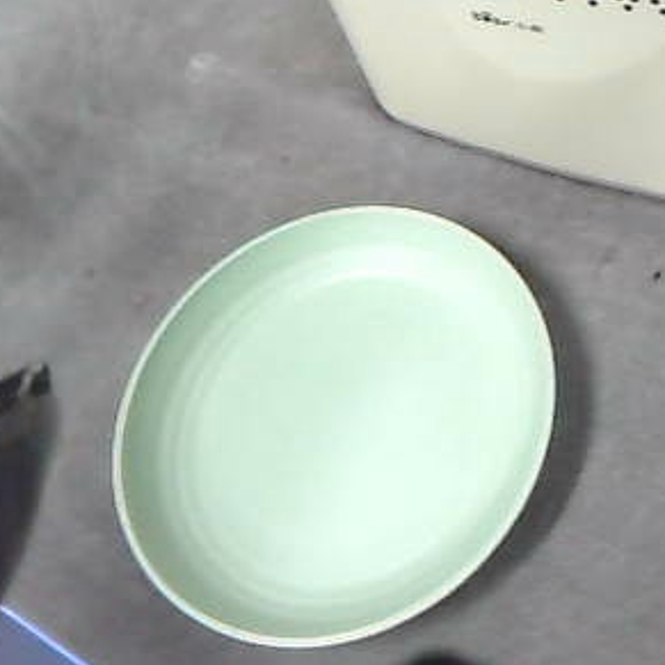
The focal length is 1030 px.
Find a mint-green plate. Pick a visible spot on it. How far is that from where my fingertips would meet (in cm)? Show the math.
Where the fingertips would meet: at (421, 392), depth: about 13.4 cm
Mint-green plate: at (337, 423), depth: about 46.0 cm
Ahead = object depth - fingertip depth = 46.0 - 13.4 = 32.6 cm
Right of the fingertips: about -3.8 cm
Down from the fingertips: about 7.7 cm
Distance = sqrt(ahead^2 + right^2 + down^2) = sqrt(32.6^2 + (-3.8)^2 + 7.7^2) = 33.7 cm
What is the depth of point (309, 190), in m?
0.550
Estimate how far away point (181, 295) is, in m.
0.534
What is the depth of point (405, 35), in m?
0.460
